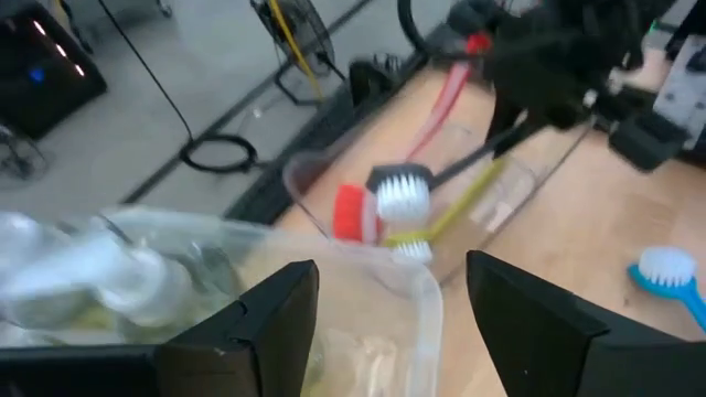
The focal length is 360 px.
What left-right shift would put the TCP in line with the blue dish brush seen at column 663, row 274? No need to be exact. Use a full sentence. Seen from the wrist camera, the blue dish brush seen at column 663, row 274 is offset from the fingertips by 254 mm right.
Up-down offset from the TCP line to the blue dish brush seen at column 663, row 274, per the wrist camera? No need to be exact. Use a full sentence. Looking through the wrist camera, the vertical separation between the gripper's forward line and the blue dish brush seen at column 663, row 274 is 107 mm down.
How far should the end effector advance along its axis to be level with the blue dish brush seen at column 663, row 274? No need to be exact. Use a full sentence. Along the tool axis, the blue dish brush seen at column 663, row 274 sits beyond the tool tip by 169 mm.
